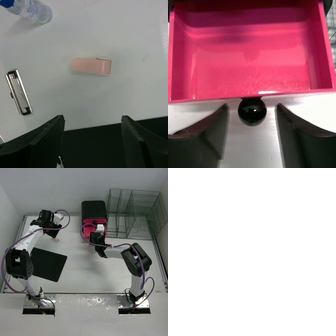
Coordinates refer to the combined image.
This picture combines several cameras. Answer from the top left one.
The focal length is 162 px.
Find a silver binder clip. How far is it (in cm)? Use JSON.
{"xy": [18, 92], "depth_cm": 33.6}
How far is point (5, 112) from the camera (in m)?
0.360
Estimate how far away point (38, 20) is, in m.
0.264
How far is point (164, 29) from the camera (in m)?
0.249
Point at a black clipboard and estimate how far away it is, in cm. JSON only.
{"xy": [106, 156], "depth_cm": 33.1}
